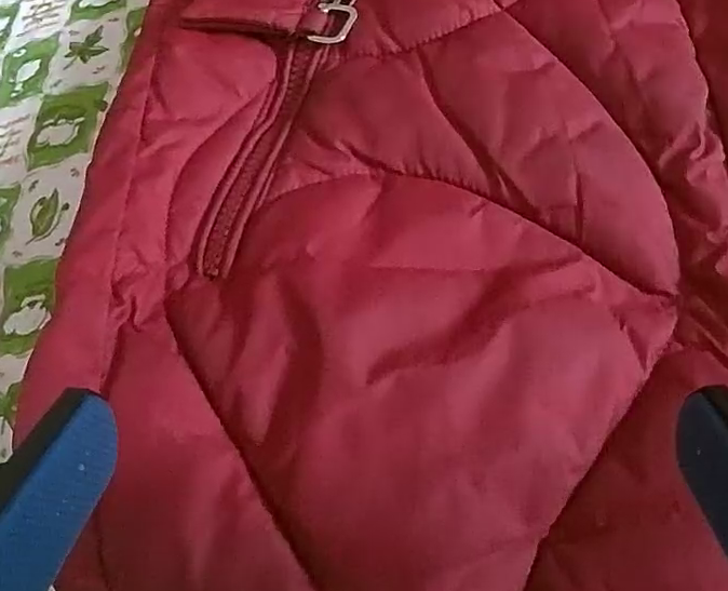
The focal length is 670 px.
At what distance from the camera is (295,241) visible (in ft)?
0.667

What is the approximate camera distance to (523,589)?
17.5 centimetres

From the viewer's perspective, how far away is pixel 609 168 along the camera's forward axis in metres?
0.213

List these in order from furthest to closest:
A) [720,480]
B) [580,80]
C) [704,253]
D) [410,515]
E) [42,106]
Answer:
1. [42,106]
2. [580,80]
3. [704,253]
4. [410,515]
5. [720,480]

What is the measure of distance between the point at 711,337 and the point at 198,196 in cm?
17.3

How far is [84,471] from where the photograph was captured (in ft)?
0.325

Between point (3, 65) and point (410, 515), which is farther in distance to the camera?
point (3, 65)

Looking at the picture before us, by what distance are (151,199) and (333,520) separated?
0.118 m

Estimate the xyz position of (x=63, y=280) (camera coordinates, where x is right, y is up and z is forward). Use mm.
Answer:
(-93, 2, 193)

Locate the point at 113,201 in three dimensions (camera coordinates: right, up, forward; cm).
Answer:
(-8.3, 2.9, 20.9)

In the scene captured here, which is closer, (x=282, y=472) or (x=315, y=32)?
(x=282, y=472)

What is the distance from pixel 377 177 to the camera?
0.221m

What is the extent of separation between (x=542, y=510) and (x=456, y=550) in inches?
1.04

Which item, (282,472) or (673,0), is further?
(673,0)

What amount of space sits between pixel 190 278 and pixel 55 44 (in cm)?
21.2

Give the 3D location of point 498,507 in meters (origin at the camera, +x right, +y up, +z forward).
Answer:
(0.035, -0.058, 0.171)

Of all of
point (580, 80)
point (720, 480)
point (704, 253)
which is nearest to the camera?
point (720, 480)

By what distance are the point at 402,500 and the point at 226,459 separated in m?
0.048

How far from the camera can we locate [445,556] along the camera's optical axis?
17.0cm

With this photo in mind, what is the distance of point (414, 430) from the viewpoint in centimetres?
17.3

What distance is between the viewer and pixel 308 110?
0.777 ft

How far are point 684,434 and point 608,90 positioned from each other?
16.0 centimetres

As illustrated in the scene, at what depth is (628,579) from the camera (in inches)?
6.63
